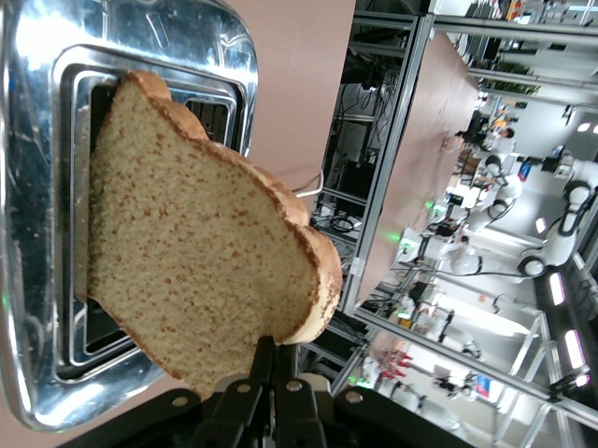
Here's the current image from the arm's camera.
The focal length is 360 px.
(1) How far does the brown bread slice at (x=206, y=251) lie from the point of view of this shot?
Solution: Its depth is about 16.0 cm.
